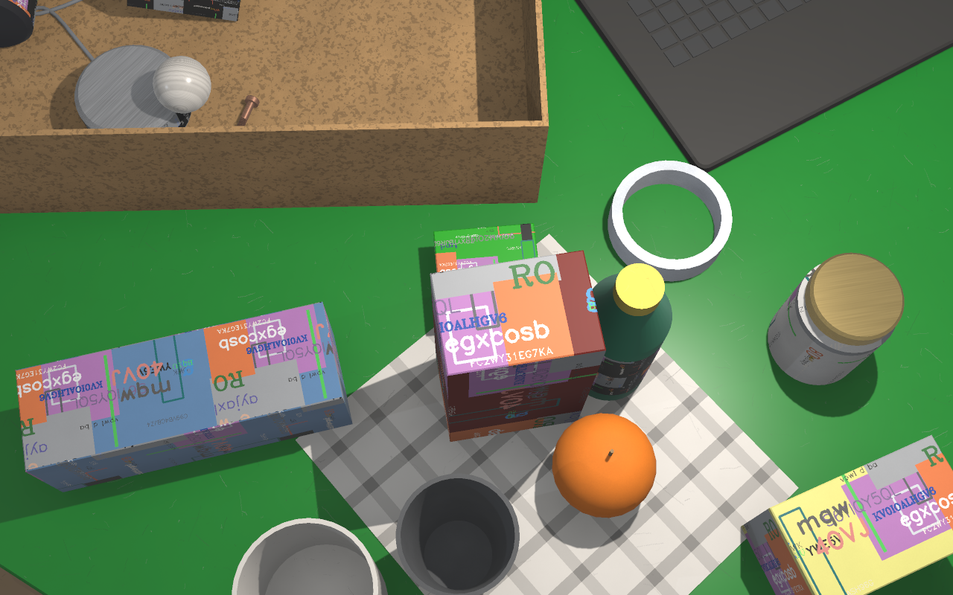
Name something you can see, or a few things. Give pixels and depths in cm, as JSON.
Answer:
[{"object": "ball", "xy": [182, 84], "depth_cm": 79.4}, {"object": "bottle", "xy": [630, 328], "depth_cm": 67.2}]

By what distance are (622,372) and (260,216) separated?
0.314 metres

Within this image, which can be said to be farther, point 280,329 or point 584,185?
point 584,185

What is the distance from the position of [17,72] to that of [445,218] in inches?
14.84

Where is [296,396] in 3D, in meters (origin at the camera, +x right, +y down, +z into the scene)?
(-0.120, 0.066, 0.715)

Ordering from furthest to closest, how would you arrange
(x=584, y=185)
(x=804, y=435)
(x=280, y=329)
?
1. (x=584, y=185)
2. (x=804, y=435)
3. (x=280, y=329)

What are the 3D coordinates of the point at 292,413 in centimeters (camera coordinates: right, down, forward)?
(-12.4, 7.8, 71.9)

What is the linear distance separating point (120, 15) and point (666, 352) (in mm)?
534

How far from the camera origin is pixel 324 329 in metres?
0.732

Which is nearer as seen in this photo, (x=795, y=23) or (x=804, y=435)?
(x=804, y=435)

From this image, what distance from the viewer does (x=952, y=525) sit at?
684mm

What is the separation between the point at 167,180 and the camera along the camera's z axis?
2.612ft

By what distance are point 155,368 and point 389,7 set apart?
37.8 centimetres

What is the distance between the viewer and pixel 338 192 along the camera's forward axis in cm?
82.2

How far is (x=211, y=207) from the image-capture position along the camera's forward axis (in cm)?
84.0

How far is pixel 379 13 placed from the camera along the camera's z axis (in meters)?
0.908

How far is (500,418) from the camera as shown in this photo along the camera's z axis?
73.8cm

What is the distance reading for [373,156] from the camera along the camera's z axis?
77.1cm
